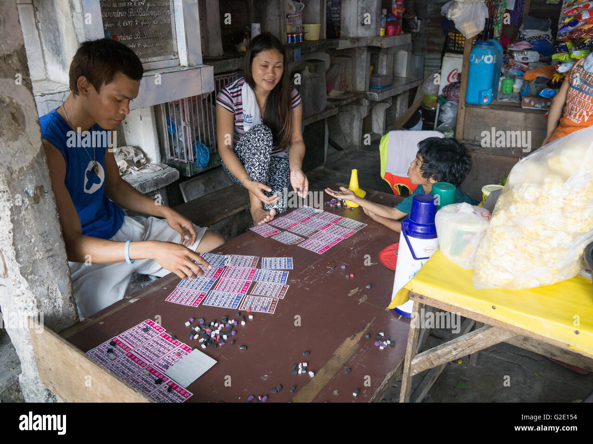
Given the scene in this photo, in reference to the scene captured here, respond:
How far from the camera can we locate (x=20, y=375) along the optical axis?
5.70 ft

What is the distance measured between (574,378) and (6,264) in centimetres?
273

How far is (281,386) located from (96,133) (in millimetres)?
1466

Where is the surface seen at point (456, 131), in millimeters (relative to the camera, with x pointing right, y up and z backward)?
(1506, 854, -4233)

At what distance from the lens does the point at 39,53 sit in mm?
2854

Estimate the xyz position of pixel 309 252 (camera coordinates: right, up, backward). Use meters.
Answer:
(0.06, -0.14, -2.05)

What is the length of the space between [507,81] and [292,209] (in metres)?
2.94

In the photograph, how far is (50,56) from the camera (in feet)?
9.28

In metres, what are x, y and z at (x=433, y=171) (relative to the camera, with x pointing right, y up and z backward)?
(0.71, 0.26, -2.32)

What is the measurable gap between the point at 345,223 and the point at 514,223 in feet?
3.91

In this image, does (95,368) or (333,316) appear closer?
(95,368)

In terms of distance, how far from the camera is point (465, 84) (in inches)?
156

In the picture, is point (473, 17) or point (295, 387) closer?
point (295, 387)

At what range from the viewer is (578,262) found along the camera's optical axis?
1.26 meters

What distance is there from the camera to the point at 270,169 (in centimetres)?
332

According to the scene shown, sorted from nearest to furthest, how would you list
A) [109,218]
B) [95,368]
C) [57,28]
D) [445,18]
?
[95,368] < [109,218] < [57,28] < [445,18]

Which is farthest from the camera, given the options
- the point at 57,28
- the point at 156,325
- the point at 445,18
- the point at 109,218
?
the point at 445,18

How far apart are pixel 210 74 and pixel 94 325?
2.33 m

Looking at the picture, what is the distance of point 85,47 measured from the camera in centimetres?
183

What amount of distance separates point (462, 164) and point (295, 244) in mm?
979

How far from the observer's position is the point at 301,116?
11.0 ft

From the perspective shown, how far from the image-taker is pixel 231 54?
13.6ft

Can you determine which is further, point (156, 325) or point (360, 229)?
point (360, 229)
